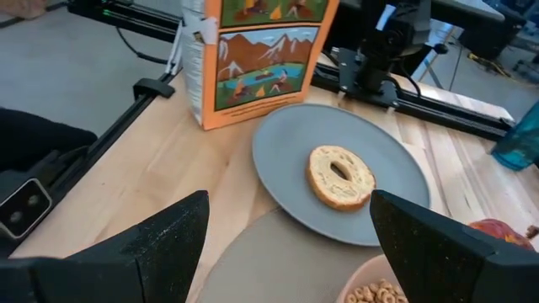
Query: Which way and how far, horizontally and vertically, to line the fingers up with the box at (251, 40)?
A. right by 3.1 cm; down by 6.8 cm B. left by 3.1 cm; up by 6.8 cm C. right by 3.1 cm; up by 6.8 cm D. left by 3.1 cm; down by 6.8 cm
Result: B. left by 3.1 cm; up by 6.8 cm
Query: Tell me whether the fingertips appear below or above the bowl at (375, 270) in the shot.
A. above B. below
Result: A. above
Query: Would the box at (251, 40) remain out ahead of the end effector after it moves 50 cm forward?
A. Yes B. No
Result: B. No
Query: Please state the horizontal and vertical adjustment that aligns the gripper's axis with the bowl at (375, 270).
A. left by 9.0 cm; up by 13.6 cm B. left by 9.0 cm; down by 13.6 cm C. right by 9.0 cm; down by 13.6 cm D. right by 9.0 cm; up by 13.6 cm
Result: C. right by 9.0 cm; down by 13.6 cm
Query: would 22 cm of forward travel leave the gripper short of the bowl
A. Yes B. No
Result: B. No
